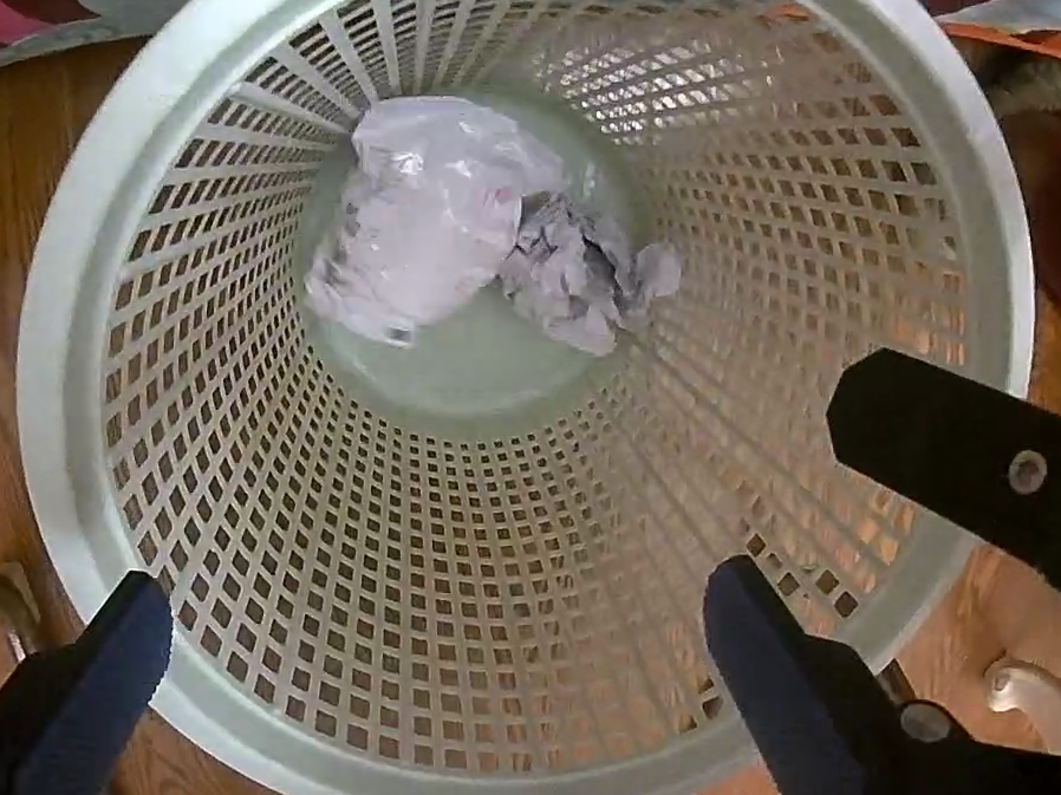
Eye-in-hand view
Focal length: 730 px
For the white plastic packet near (425, 227), the width is 7.4 cm.
From the viewpoint of this photo, the white plastic packet near (425, 227) is 28.9 cm away.
